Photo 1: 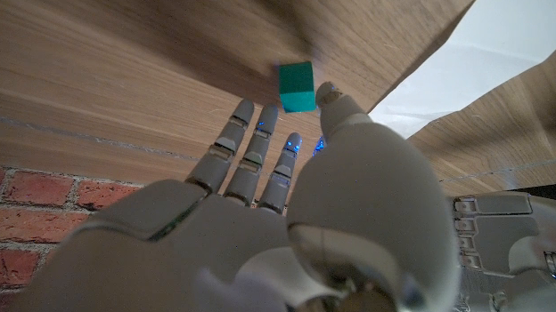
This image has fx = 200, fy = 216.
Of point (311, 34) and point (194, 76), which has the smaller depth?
Point (311, 34) is nearer.
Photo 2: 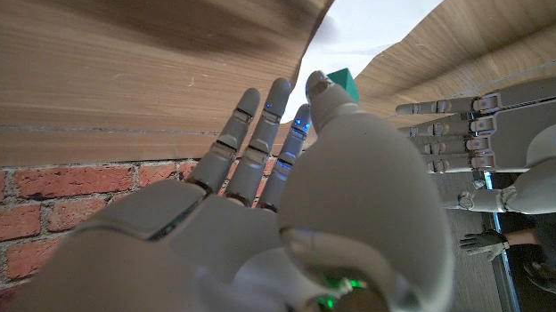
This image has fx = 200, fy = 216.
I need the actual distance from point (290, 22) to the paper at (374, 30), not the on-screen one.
I'd say 0.072 m.
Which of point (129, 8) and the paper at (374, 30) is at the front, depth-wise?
The nearer one is point (129, 8).
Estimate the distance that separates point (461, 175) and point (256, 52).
Somewhere around 1.909 m.
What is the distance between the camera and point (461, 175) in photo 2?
Around 1.446 m.
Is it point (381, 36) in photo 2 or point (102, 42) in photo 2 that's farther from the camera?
Point (381, 36) in photo 2 sits farther back.
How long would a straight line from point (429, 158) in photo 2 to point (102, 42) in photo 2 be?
Around 0.352 m.
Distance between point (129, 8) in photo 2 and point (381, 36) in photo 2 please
I'd say 0.182 m.
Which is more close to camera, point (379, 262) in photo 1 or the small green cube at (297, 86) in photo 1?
Point (379, 262) in photo 1 is in front.
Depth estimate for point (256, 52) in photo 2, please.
0.170 m from the camera.
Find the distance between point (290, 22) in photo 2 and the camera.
Depth: 0.143 m.
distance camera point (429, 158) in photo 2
Approximately 0.260 m.
